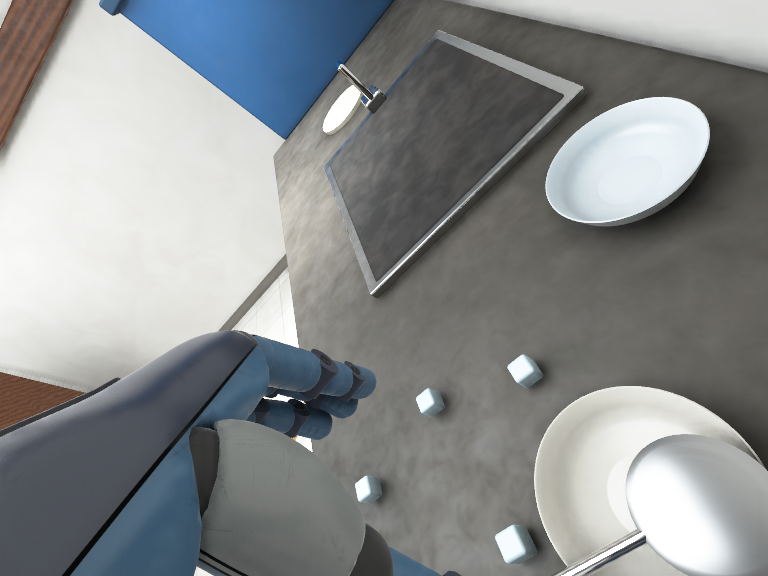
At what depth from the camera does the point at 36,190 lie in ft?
8.141

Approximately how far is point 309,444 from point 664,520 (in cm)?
199.2

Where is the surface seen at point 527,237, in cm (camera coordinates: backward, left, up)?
(-60.5, -21.5, 7.6)

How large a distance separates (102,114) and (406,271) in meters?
2.475

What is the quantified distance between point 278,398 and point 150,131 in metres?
1.803

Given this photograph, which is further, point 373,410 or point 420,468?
point 373,410

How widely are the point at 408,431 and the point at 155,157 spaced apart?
2.644m

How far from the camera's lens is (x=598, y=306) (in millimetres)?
484

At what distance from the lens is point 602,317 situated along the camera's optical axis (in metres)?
0.475

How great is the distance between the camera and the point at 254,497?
2.72 inches

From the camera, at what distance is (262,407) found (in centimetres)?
15.8

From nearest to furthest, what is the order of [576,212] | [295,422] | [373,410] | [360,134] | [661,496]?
[295,422] < [661,496] < [576,212] < [373,410] < [360,134]

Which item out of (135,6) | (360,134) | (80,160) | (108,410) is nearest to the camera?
(108,410)

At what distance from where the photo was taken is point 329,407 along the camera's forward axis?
0.177 m

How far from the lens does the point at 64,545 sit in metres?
0.047

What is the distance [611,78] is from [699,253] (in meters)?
0.346

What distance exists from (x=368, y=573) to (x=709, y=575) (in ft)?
1.109

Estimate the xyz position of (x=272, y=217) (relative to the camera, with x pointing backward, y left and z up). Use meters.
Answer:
(-2.993, 0.828, 0.523)

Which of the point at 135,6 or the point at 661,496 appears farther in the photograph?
the point at 135,6

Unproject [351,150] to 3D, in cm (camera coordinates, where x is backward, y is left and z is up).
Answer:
(-115.4, 9.3, 39.4)

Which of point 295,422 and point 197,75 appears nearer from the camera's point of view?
point 295,422

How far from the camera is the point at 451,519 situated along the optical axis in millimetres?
497

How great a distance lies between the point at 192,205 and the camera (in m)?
2.785
